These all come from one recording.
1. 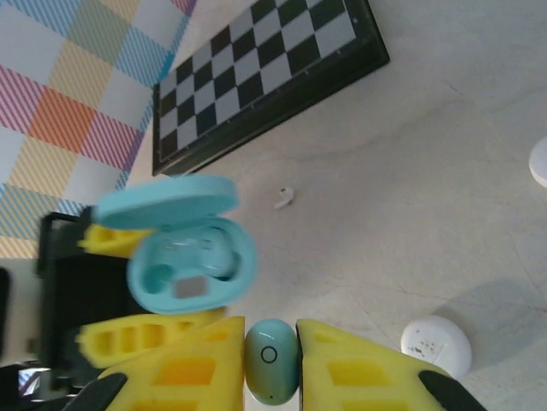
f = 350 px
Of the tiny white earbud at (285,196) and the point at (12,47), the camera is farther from the point at (12,47).
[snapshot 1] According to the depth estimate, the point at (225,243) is 6 inches from the camera.
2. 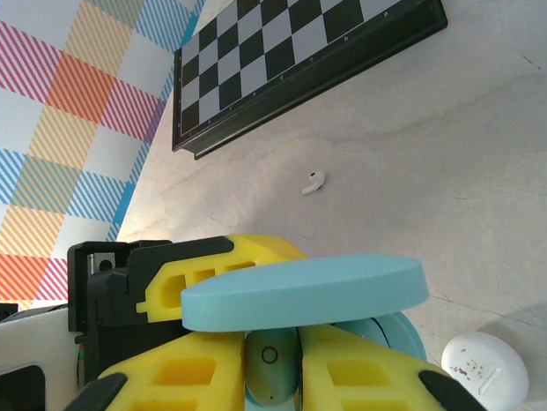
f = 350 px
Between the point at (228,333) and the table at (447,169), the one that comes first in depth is the point at (228,333).
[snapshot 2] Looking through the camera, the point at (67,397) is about 5 inches away.
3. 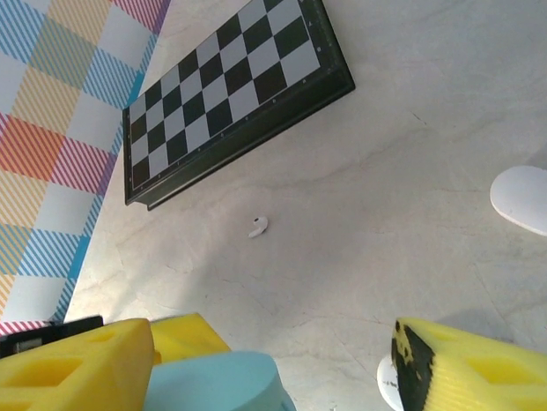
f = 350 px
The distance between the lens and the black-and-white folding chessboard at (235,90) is 17 inches.
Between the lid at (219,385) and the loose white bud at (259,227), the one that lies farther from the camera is the loose white bud.
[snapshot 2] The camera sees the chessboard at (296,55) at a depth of 15 inches.
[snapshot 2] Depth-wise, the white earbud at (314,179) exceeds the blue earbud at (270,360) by 11 inches.
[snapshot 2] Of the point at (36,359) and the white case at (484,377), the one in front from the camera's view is the point at (36,359).
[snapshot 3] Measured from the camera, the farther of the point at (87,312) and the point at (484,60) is the point at (87,312).
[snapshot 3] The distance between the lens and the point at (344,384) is 12 inches.
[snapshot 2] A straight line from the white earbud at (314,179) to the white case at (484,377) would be 8 inches long.
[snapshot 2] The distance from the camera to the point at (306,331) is 3 inches.
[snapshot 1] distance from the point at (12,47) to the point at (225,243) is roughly 23 inches
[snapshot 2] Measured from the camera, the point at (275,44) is 16 inches away.
